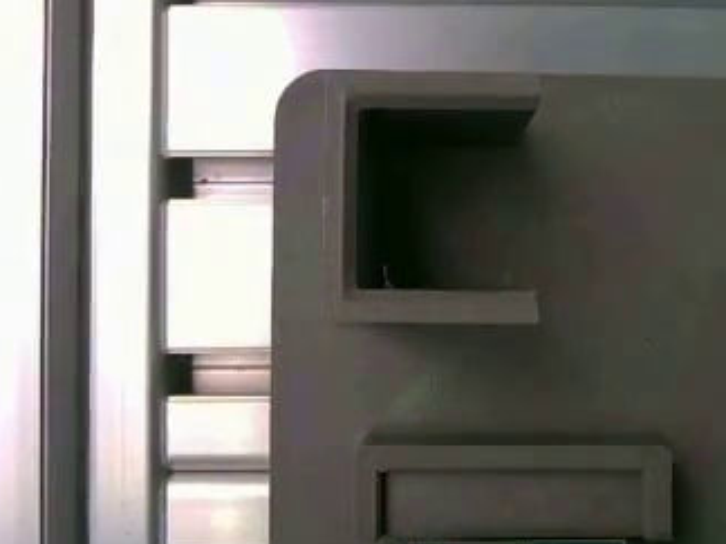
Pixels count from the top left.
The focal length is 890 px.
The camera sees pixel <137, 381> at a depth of 0.186 metres.
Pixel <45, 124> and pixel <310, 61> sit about 0.056 metres from each other.
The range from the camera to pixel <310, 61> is 0.182 metres.
